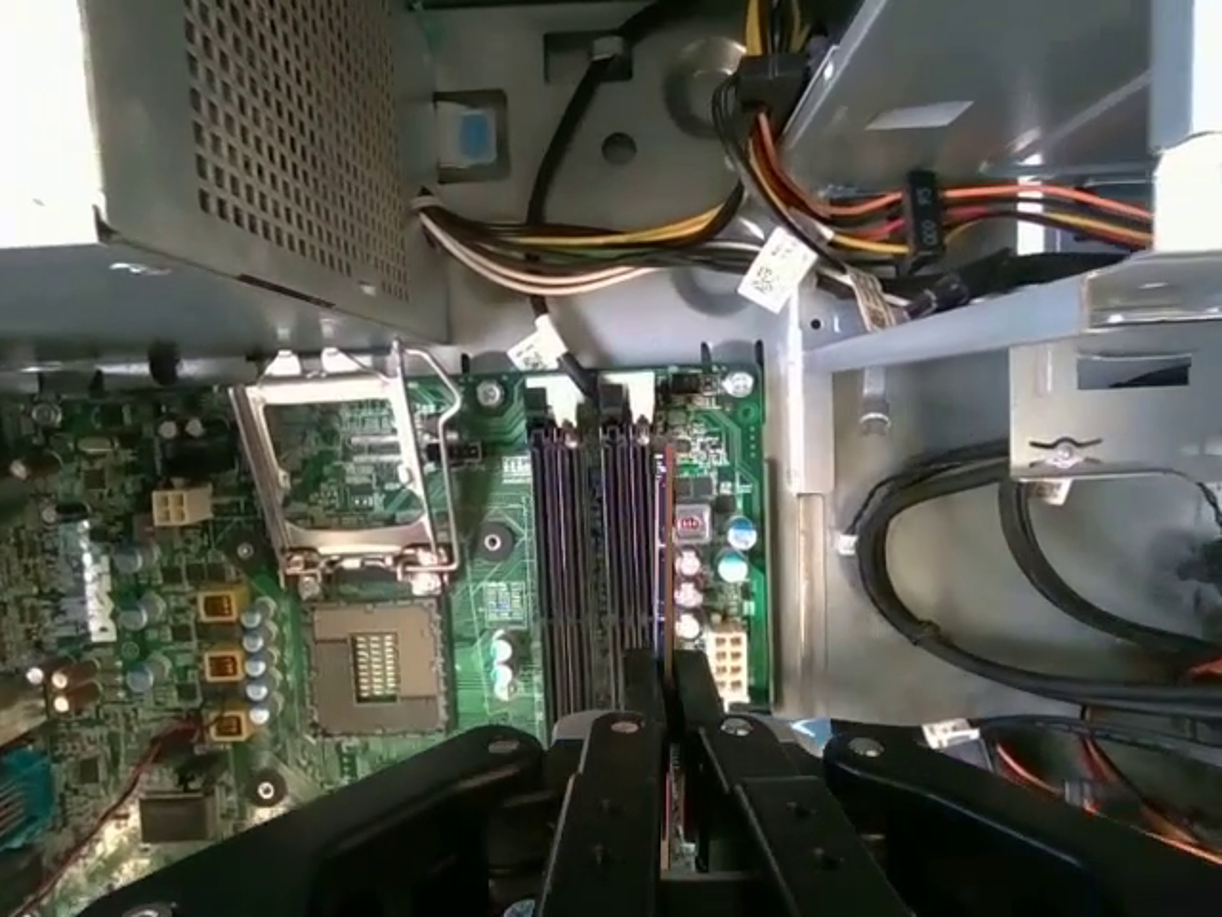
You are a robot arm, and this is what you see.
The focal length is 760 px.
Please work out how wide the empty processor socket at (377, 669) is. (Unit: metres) about 0.039m
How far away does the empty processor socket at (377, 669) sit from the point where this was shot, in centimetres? about 22.5cm
